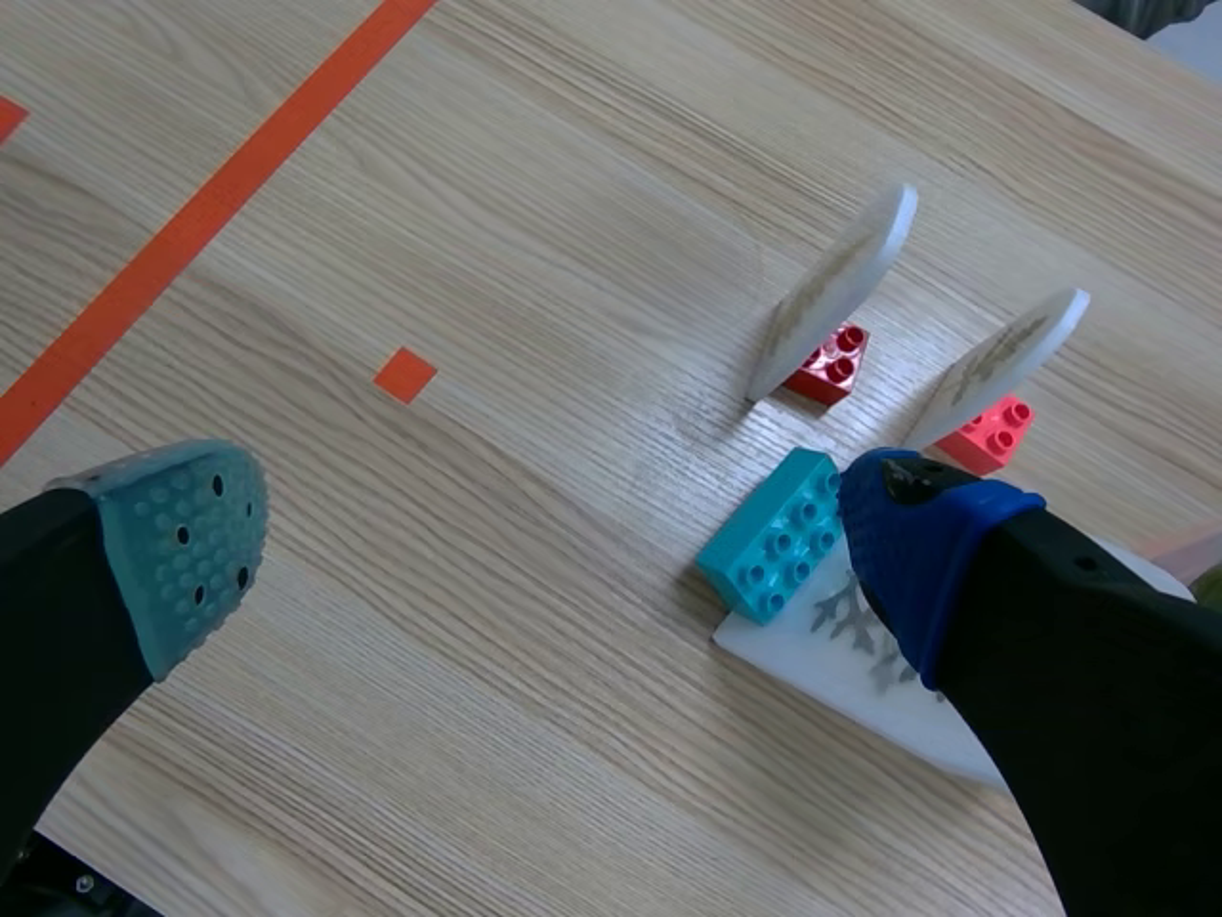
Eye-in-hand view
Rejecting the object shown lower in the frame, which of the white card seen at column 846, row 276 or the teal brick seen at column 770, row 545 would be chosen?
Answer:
The white card.
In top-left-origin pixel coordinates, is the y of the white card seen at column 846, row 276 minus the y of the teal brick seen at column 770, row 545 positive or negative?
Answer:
Negative.
